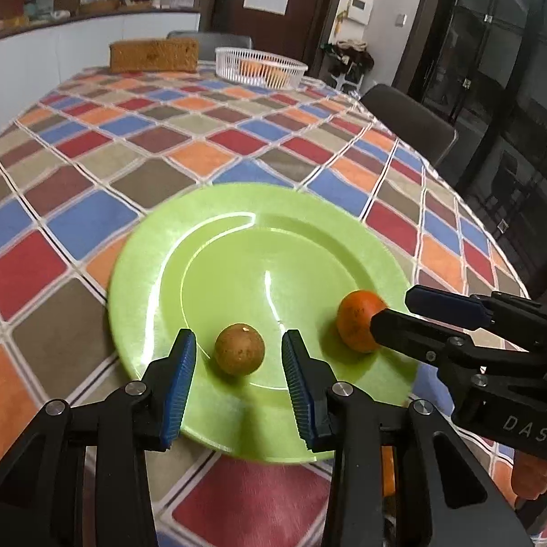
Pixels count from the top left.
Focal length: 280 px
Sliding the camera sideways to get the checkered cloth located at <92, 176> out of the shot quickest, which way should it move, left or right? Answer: right
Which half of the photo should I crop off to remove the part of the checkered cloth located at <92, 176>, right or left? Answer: left
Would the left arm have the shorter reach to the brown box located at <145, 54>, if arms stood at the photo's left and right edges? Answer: yes
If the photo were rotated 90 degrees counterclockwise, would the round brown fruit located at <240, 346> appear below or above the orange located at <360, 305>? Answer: below
